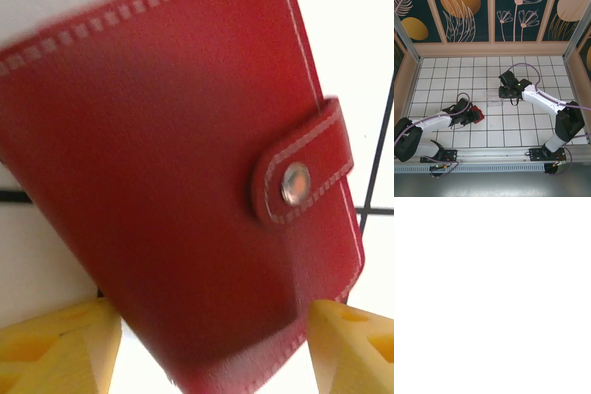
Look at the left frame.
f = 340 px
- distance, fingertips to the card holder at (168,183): 2 in
